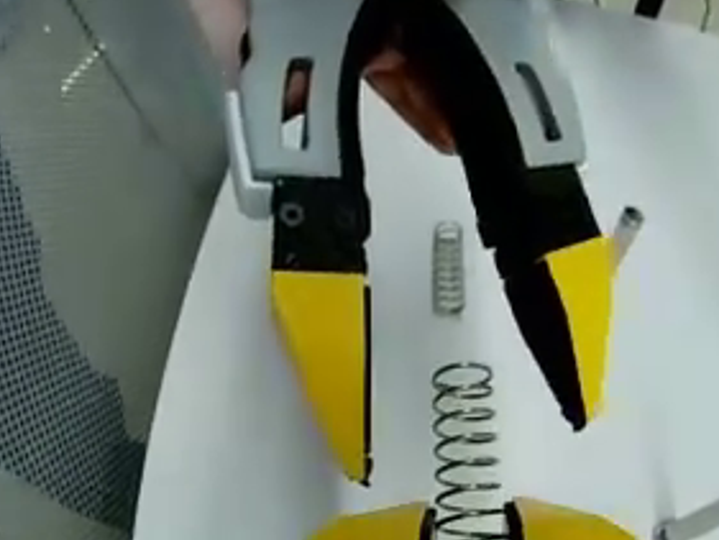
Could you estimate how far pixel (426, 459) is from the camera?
21.7cm.
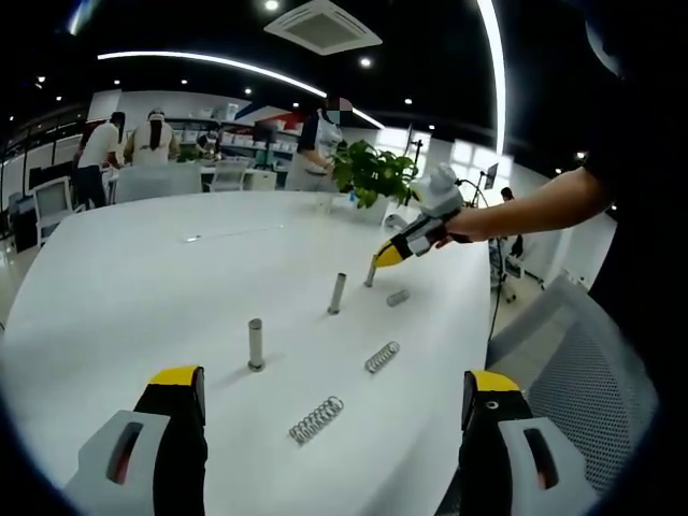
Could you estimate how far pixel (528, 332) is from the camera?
24.9cm.
